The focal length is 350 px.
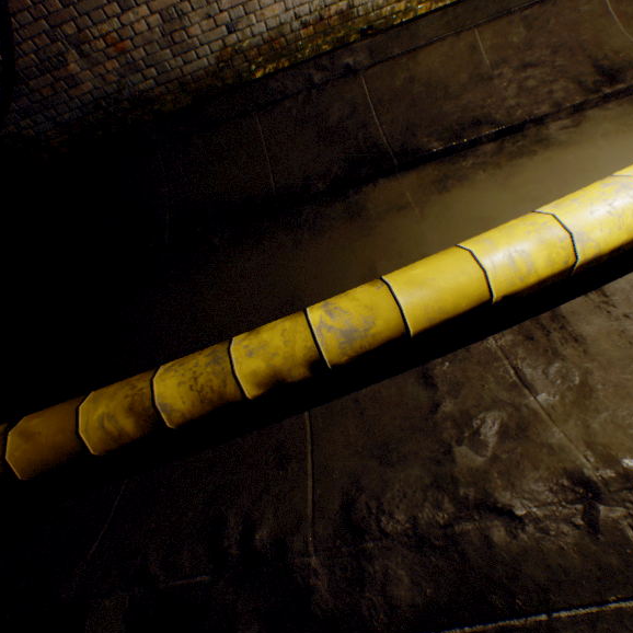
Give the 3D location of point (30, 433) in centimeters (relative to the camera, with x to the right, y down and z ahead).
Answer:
(-168, 69, 205)

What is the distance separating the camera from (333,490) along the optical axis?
1793 mm

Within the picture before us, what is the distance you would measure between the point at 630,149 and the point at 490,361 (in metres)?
2.43

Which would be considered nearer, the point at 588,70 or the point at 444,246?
the point at 444,246

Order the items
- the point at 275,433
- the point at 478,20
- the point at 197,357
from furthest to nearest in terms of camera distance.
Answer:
the point at 478,20 > the point at 275,433 > the point at 197,357

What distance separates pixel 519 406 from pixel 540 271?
0.73 m

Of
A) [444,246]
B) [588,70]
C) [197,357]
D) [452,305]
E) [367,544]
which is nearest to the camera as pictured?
[367,544]

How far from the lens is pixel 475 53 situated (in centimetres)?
372

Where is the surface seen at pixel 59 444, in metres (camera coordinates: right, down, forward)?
(-1.47, 0.73, 2.00)

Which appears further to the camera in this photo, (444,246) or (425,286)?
(444,246)

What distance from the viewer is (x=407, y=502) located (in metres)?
1.62

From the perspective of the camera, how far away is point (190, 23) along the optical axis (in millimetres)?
3455

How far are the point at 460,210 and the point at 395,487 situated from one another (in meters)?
2.39

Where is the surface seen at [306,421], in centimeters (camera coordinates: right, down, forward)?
(-6, 66, 222)

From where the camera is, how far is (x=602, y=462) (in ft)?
4.94

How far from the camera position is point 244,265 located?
341cm

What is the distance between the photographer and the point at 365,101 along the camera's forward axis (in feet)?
12.6

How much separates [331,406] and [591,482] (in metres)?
1.30

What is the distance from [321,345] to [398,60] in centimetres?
363

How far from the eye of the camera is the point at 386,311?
6.18ft

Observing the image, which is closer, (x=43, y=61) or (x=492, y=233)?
(x=492, y=233)

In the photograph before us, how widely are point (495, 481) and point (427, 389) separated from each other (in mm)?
641

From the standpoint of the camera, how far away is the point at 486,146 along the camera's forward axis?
3.42 metres
